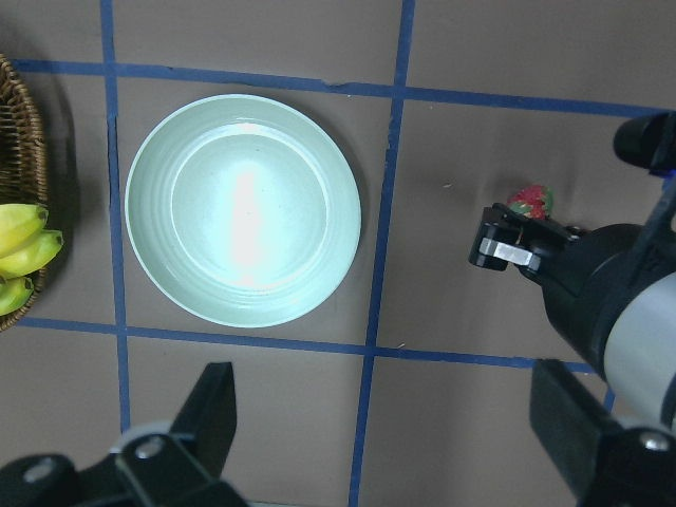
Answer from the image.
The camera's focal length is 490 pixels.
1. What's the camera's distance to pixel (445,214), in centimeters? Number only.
43.7
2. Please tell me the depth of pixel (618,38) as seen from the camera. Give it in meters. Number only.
0.393
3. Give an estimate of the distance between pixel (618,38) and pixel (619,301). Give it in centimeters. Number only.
27.5
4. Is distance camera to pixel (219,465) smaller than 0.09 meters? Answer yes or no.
No
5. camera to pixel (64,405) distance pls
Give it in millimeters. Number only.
500
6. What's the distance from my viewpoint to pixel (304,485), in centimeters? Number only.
52.3
